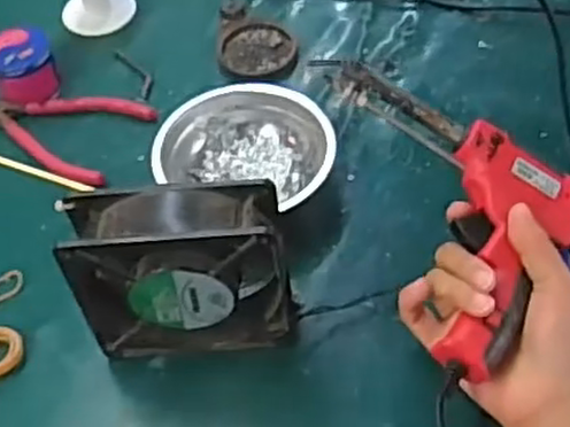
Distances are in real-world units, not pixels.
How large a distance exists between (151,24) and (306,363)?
36.7cm

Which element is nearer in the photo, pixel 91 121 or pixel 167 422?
pixel 167 422

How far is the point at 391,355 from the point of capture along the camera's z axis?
494mm

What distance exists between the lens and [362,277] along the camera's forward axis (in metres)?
0.536

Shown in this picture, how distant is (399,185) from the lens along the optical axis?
59.5 cm

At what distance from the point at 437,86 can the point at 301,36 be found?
0.130 m

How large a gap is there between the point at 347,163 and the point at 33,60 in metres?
0.264

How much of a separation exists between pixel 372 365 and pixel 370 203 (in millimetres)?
135

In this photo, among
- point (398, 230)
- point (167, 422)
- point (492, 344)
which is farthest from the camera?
point (398, 230)

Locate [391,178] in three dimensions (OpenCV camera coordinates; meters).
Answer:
(0.079, -0.026, 0.601)

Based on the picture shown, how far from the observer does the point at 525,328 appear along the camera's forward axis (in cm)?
45.9

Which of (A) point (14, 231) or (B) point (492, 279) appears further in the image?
(A) point (14, 231)

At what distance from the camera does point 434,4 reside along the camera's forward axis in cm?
71.9

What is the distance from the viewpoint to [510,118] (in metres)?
0.616

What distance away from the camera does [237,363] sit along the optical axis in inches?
20.31

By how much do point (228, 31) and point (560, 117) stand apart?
0.943 ft

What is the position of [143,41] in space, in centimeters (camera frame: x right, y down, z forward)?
(-12.5, -15.2, 71.3)

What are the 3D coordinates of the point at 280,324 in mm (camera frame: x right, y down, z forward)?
(-2, 67, 494)

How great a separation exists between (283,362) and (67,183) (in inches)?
8.97

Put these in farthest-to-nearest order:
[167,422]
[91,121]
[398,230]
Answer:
[91,121], [398,230], [167,422]

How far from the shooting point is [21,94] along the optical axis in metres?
0.665

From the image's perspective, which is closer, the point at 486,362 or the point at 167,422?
the point at 486,362

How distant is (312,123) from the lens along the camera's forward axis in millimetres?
584
